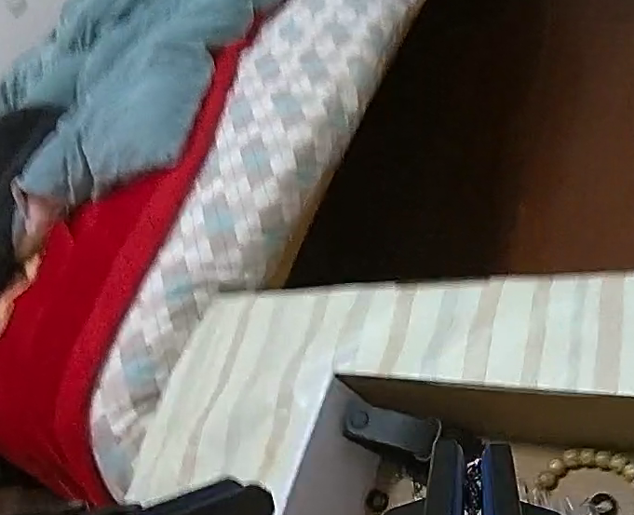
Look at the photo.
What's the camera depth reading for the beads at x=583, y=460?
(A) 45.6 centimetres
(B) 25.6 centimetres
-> (B) 25.6 centimetres
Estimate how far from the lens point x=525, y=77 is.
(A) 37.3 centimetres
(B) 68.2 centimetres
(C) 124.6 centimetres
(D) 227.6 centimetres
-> (C) 124.6 centimetres
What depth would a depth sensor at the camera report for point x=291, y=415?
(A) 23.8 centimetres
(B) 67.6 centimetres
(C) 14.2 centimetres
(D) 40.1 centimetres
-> (D) 40.1 centimetres
